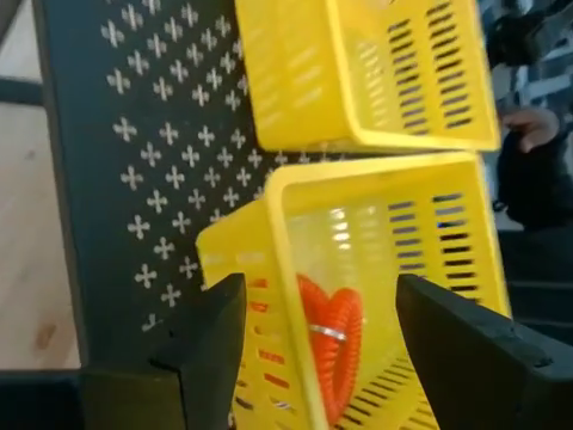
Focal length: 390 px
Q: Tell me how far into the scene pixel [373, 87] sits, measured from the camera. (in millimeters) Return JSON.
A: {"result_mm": 241}
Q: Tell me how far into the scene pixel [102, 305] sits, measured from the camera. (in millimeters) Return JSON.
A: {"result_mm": 110}
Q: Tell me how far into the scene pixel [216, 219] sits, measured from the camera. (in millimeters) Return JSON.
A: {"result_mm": 142}
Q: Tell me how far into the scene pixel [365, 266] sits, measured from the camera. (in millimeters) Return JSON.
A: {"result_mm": 224}
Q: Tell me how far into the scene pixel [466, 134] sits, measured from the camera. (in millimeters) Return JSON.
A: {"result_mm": 227}
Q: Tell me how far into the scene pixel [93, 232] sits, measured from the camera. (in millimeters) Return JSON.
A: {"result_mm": 111}
